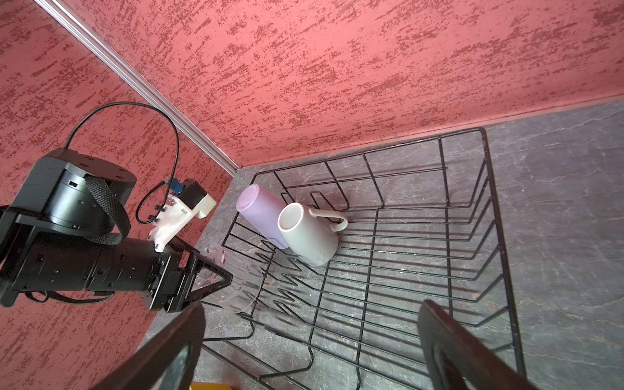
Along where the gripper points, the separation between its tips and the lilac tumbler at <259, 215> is 0.289 m.
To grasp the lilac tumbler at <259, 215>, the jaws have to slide left.
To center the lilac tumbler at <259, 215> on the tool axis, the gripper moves 0.096 m left and 0.136 m down.
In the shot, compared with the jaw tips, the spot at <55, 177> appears higher.
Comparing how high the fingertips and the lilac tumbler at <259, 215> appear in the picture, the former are lower.
